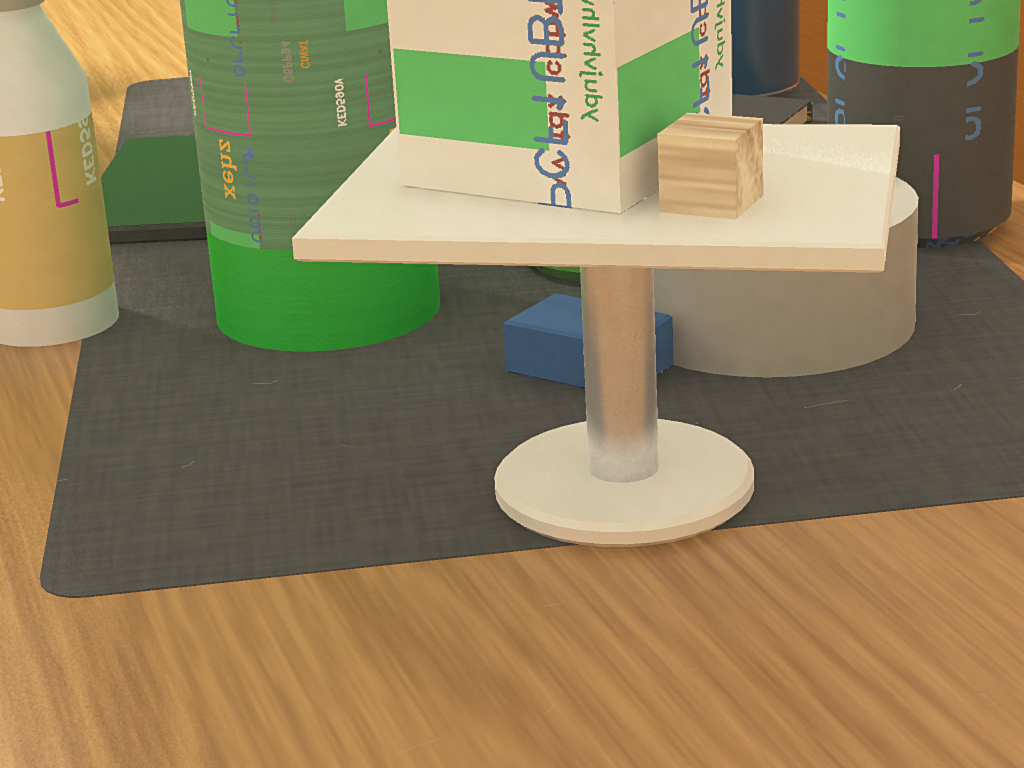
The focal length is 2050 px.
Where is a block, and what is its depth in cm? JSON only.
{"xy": [710, 165], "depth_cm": 55.6}
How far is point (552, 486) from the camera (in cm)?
62.8
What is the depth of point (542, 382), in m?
0.73
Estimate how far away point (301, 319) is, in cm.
76.1
